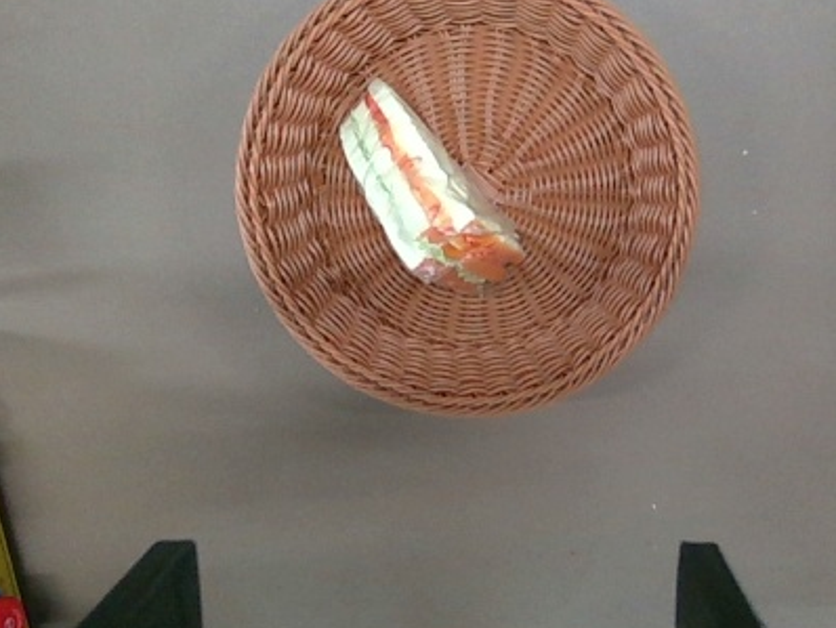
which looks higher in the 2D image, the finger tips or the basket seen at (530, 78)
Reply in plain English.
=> The basket seen at (530, 78) is higher in the 2D image.
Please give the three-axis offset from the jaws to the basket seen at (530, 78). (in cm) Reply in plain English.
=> 3.1 cm right, 13.1 cm up and 40.6 cm forward, relative to the hand.
